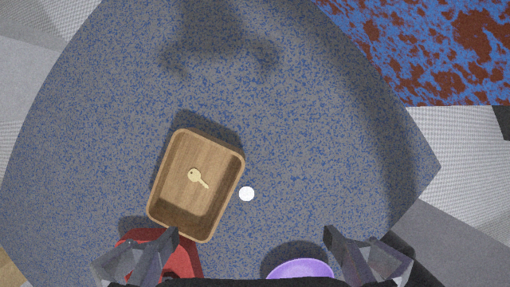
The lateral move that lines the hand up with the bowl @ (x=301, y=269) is four inches to the right.
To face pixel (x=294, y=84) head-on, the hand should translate three inches to the right and five inches up.
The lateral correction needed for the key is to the left.
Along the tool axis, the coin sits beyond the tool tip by nine inches.
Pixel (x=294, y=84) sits fourteen inches from the camera.
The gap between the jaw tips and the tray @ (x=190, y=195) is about ten inches.
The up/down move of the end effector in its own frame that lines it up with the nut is eight inches down.
